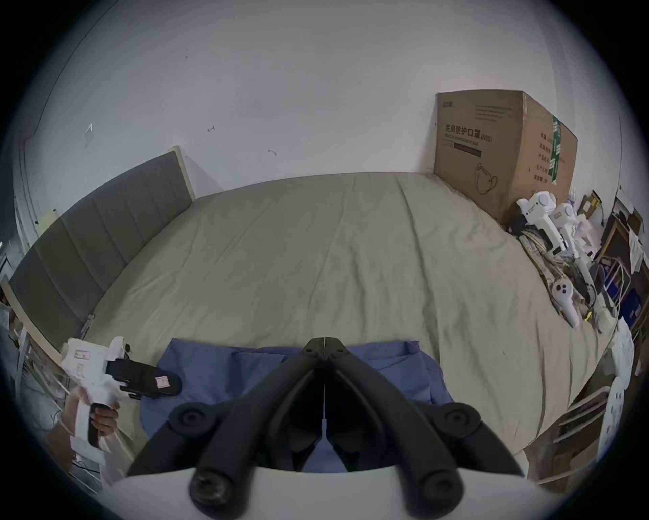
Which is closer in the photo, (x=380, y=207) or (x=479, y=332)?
(x=479, y=332)

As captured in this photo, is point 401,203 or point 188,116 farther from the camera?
point 188,116

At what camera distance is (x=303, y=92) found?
0.71 m

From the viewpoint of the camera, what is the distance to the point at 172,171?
0.80m

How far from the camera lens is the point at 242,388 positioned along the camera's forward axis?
0.669ft

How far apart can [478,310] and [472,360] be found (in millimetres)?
105

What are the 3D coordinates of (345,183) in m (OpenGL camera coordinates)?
(0.095, 0.348, -0.824)

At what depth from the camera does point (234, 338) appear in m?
0.28

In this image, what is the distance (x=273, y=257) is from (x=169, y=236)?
1.910 feet

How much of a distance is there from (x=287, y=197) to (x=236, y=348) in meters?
0.62

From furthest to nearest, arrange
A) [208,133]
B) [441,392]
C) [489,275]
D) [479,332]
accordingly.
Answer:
[208,133], [489,275], [479,332], [441,392]

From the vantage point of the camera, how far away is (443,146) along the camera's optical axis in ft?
2.57

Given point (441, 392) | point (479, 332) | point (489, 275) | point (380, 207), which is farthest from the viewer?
point (380, 207)

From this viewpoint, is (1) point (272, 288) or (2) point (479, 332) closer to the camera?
(2) point (479, 332)

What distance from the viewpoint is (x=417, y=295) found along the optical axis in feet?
1.04

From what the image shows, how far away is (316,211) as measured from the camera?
0.61 m

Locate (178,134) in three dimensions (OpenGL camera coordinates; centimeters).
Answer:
(-88.7, 76.5, -77.5)

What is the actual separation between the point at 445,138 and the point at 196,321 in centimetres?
125.4

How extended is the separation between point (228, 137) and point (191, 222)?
0.54 m

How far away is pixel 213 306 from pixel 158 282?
0.844 ft

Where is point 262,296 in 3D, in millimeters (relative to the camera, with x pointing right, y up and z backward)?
(-118, -69, -351)

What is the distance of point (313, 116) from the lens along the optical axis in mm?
802

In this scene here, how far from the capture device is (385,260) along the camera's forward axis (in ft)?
1.30
